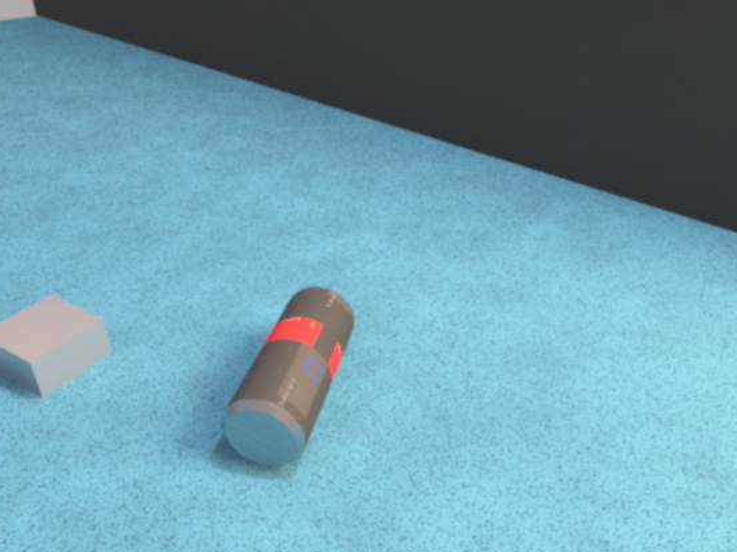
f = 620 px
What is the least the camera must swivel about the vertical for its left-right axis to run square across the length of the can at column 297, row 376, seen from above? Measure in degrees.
11

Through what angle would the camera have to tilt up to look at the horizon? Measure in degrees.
31

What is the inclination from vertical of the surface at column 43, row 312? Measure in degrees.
90

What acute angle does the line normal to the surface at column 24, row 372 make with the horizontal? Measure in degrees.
0

